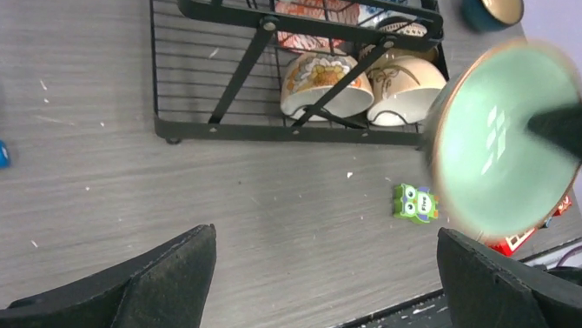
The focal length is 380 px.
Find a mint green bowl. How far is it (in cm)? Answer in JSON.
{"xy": [501, 173], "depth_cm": 25.3}
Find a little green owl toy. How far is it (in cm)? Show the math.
Pixel: (414, 202)
Opposite edges: (415, 222), (417, 189)
Span in the image = sqrt((417 - 415)**2 + (222 - 189)**2) = 33 px
Physical span ~ 4.9 cm
Depth = focal length * physical span / span in the image = 380 * 4.9 / 33 = 56.4 cm
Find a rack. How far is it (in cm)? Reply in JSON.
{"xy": [222, 53], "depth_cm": 48.5}
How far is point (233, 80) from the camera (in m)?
0.313
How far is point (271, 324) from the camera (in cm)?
44.3
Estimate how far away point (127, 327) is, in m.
0.085
